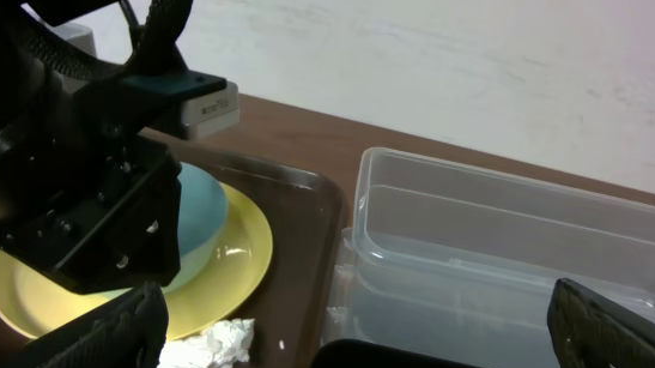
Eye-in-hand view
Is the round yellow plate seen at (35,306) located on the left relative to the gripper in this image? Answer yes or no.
Yes.

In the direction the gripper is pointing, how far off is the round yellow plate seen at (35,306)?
Around 11.4 cm.

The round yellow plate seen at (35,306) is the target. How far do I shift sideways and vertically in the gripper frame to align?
20.0 cm to the left; 10.7 cm down.

